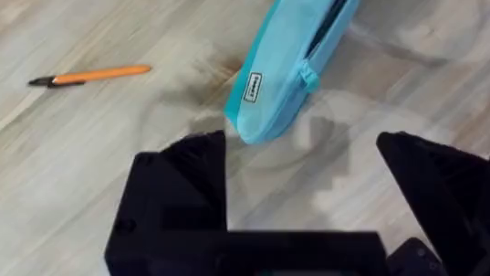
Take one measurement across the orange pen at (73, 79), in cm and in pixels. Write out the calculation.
Real span ~ 14.5 cm
Edges: (30, 85), (150, 69)
Span in the image = sqrt((150 - 30)**2 + (85 - 69)**2) = 121 px
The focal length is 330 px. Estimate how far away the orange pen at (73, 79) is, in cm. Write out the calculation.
Distance from the camera = focal length * real span / span in the image = 330 * 14.5 / 121 = 39.5 cm
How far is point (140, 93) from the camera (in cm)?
40.2
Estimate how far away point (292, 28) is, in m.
0.311
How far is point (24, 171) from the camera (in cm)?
40.3
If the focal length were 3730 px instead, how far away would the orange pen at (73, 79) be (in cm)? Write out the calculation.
Distance from the camera = focal length * real span / span in the image = 3730 * 14.5 / 121 = 447.0 cm
